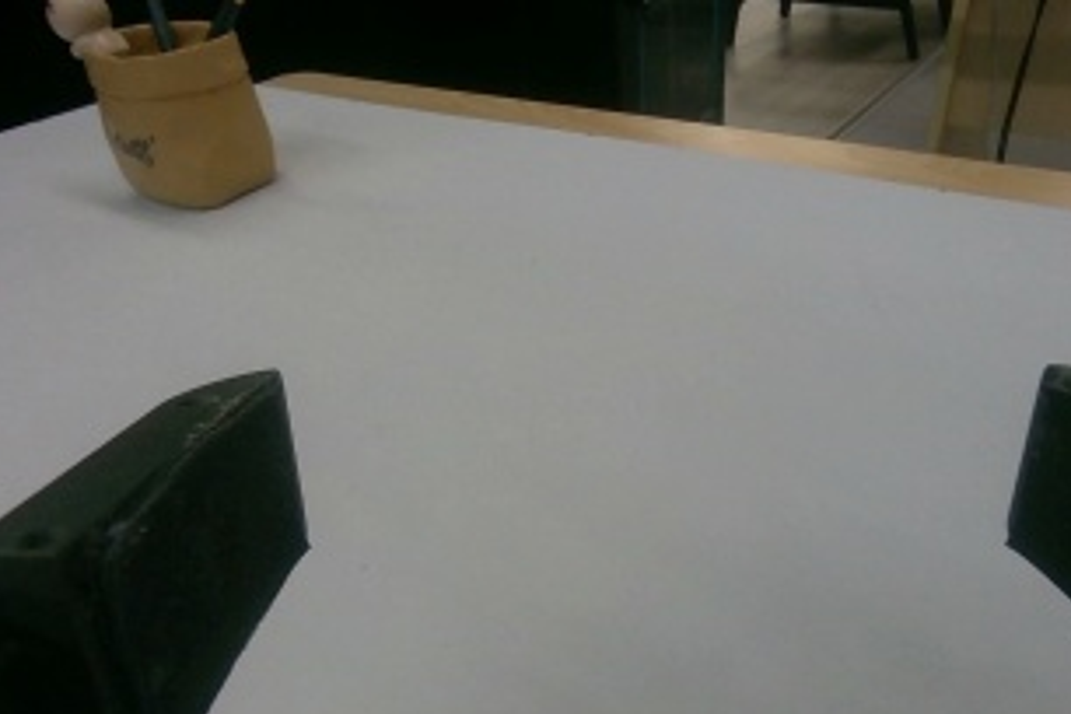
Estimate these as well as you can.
the tan sack-shaped pen holder at pixel (176, 96) - width: 7.5 centimetres.
